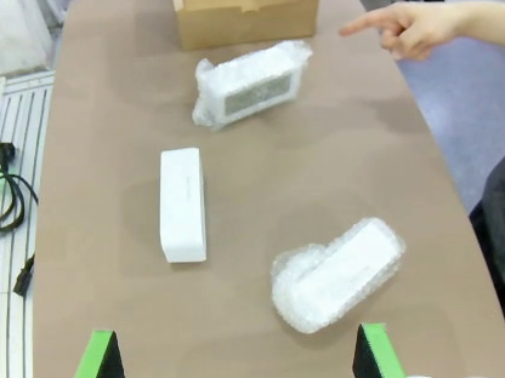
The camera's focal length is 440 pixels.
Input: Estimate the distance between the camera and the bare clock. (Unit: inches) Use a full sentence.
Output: Looking through the camera, the bare clock is about 19.9 in away.
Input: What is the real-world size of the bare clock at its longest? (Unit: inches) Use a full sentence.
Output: The actual length of the bare clock is close to 5.4 in.
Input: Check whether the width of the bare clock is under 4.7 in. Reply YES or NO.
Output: YES
